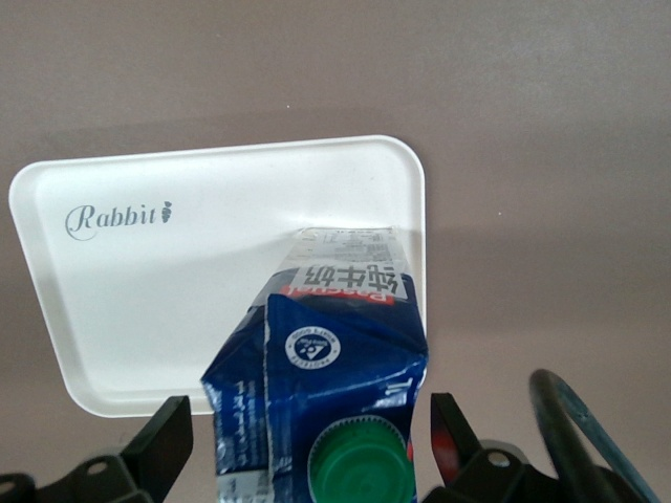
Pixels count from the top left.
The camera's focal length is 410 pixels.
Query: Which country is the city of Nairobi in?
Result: Kenya
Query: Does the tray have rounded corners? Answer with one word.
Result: Yes
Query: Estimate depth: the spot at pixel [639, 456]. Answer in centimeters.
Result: 36.7 centimetres.
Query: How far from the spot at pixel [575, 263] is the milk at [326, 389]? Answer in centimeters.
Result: 27.5 centimetres.
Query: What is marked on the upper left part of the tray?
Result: The word "Rabbit" in grey lettering
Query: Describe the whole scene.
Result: A white rectangular tray lies on a plain brownish-grey surface. A dark blue carton with a green cap and Chinese writing is in front of it, overlapping the tray. Black gripper parts show at the bottom edge, and a dark curved cable or tube is at the lower right.
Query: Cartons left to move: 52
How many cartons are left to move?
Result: 52 cartons
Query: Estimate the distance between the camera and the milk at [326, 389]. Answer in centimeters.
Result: 11.5 centimetres.
